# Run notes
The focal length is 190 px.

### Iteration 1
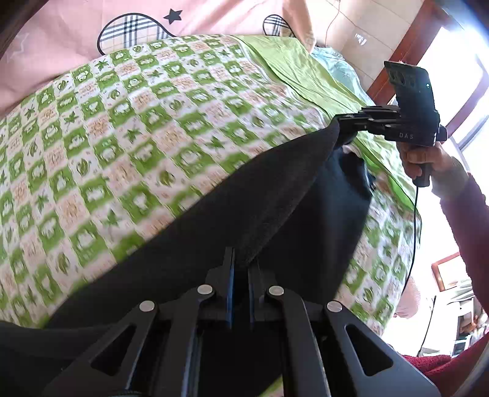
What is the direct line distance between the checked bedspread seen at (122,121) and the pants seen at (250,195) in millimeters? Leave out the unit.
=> 225

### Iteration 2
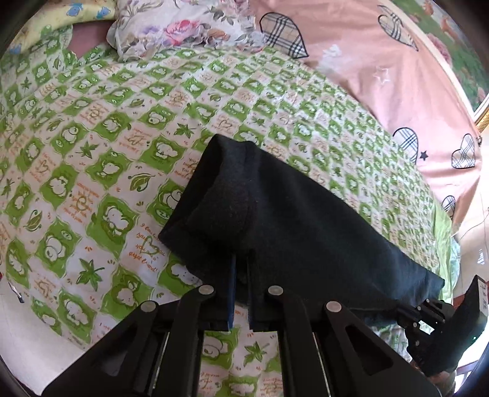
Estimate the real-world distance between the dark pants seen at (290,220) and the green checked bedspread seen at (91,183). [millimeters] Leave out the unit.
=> 187
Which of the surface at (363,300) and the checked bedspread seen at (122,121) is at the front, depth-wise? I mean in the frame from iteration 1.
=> surface at (363,300)
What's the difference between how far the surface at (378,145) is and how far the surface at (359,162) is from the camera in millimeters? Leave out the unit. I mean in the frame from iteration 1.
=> 98
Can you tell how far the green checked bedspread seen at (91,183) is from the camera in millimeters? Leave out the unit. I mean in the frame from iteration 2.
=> 139
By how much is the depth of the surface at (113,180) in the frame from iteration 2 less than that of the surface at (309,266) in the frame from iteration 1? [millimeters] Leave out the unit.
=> 23
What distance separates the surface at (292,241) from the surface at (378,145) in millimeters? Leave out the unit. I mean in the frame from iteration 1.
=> 393
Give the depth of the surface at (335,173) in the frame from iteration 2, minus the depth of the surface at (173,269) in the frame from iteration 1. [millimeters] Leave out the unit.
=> 177
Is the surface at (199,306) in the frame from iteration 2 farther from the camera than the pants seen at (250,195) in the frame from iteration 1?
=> No.
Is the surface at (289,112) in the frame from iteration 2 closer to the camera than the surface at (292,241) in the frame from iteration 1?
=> No.
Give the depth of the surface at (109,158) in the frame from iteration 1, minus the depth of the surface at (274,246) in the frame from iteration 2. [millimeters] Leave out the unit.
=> 66
